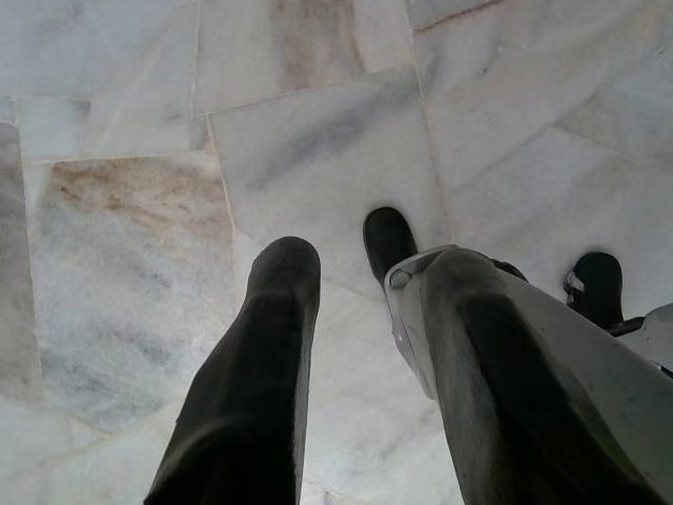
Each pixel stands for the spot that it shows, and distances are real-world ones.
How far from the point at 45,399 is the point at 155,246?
31.6cm

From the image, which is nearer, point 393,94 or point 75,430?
point 393,94

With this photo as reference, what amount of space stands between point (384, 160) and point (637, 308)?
44.8cm

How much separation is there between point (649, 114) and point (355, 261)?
0.484 m

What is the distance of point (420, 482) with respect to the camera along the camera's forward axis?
67.9 cm

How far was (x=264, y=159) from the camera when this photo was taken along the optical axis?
644 millimetres

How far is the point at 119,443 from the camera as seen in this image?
2.281 feet

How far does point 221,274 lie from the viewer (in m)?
0.662

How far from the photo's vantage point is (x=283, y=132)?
63.9 centimetres

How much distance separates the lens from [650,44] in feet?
2.028

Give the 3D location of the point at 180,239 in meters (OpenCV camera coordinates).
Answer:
(-0.245, -0.019, 0.660)

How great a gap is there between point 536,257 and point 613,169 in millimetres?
171

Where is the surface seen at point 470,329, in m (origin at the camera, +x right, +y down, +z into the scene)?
(0.021, 0.013, 0.070)

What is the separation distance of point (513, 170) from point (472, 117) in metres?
0.101

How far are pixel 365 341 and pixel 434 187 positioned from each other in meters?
0.256

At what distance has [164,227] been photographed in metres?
0.660

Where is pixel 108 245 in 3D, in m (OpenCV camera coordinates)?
(-0.359, -0.010, 0.666)

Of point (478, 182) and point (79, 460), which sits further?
point (79, 460)

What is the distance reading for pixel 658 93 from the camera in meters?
0.623

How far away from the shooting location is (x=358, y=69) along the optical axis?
0.629 m
